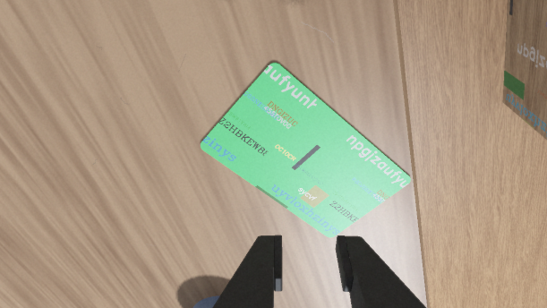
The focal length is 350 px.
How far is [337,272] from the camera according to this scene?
0.204 meters

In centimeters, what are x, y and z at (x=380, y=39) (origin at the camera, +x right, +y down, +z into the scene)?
(4.0, -4.3, 13.2)

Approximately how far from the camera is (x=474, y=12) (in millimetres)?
744

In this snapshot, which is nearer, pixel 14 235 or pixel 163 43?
pixel 163 43

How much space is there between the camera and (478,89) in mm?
833

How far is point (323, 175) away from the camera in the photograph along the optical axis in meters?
0.166

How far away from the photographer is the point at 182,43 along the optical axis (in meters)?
0.137

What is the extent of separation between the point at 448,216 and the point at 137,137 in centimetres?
107.7

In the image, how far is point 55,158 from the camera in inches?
6.74

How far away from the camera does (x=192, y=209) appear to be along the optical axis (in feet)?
0.604

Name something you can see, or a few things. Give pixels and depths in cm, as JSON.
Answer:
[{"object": "card", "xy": [303, 153], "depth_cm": 16.0}]

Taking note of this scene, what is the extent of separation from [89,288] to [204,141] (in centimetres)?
14.3

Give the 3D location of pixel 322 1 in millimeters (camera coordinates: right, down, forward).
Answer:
(18, -55, 126)

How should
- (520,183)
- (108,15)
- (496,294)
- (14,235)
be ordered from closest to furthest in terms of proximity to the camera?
(108,15) < (14,235) < (520,183) < (496,294)

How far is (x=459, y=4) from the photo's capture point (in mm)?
736

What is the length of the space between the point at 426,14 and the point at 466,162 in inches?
16.49

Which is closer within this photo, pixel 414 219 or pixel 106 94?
pixel 106 94

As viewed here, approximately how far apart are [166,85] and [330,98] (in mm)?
69
